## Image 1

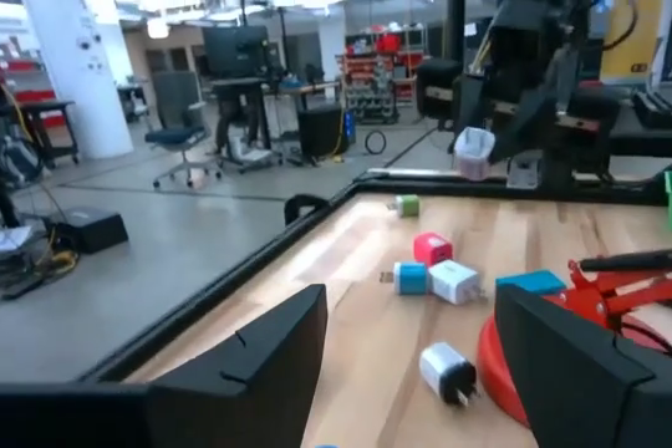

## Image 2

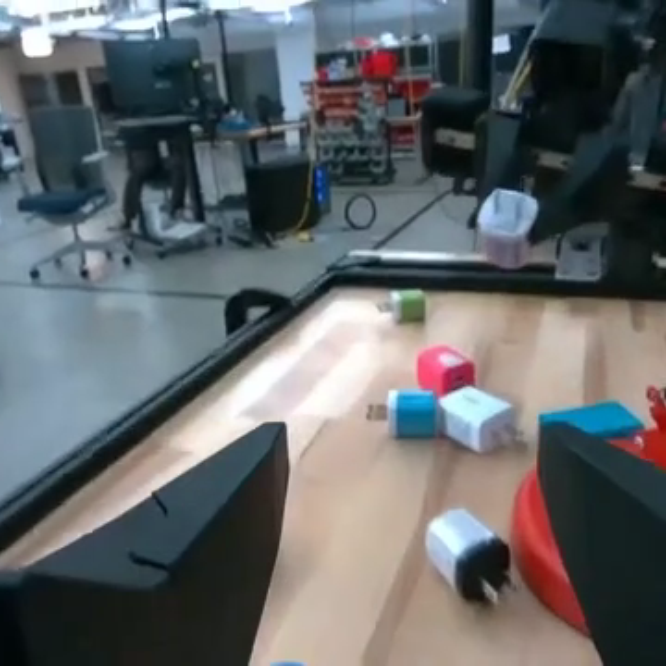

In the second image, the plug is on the right.
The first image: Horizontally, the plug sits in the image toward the right.
